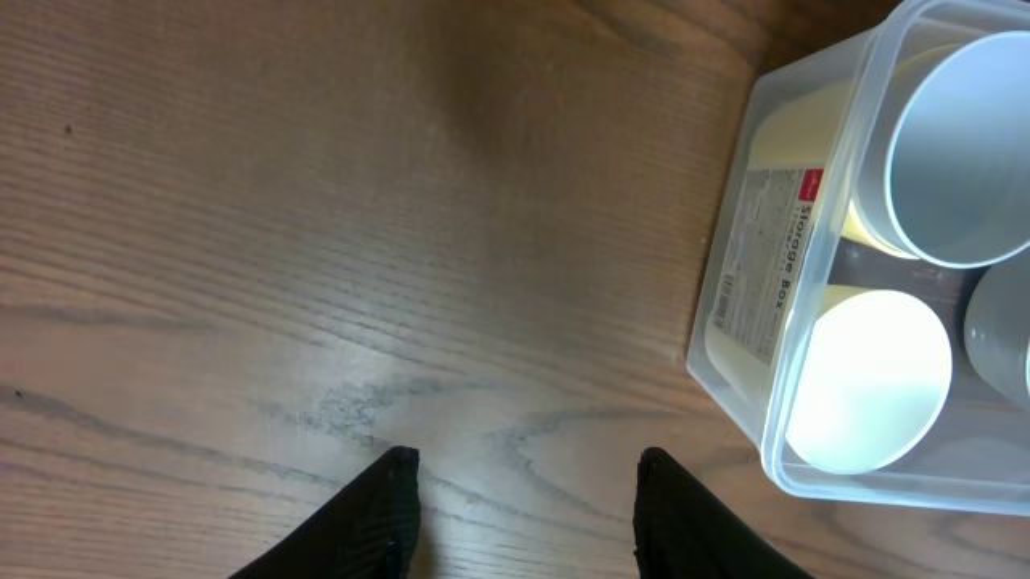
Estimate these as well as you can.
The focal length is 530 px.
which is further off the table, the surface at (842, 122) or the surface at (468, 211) The surface at (842, 122)
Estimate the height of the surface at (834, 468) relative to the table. About 0.098 m
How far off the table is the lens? About 0.261 m
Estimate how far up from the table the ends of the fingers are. About 0.177 m
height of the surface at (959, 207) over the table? About 0.101 m
